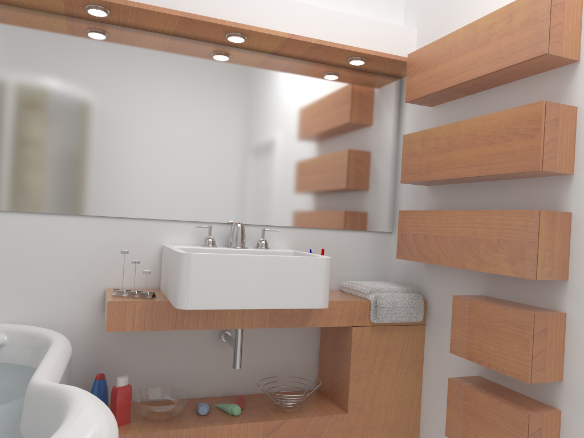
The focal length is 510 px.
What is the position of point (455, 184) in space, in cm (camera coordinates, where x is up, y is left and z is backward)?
(16, -78, -241)

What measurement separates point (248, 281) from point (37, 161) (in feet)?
3.57

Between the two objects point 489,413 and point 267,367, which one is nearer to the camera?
point 489,413

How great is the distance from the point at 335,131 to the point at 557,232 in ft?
4.28

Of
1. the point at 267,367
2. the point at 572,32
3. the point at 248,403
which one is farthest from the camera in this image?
the point at 267,367

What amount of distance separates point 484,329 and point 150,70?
1.86 metres

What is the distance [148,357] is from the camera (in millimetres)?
2420

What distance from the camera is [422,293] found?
102 inches

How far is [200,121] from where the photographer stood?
2486 millimetres

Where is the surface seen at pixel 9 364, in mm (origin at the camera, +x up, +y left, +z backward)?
(-584, 1133, -2028)

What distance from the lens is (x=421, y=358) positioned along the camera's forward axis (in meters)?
2.56

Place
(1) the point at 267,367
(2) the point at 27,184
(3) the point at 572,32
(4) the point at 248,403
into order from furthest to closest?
(1) the point at 267,367, (4) the point at 248,403, (2) the point at 27,184, (3) the point at 572,32

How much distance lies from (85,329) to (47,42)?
1297 mm

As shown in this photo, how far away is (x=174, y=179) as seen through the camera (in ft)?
8.02

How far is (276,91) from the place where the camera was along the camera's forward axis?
8.63 ft

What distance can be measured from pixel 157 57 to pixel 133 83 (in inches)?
6.8

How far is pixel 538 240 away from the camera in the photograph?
5.80ft

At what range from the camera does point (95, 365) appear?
91.9 inches

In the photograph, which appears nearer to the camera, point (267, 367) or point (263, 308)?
point (263, 308)

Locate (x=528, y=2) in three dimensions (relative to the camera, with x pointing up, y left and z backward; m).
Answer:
(0.79, -0.87, -1.85)

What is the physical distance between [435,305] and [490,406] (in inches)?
25.8

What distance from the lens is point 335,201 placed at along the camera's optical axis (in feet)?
9.05

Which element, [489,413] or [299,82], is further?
[299,82]
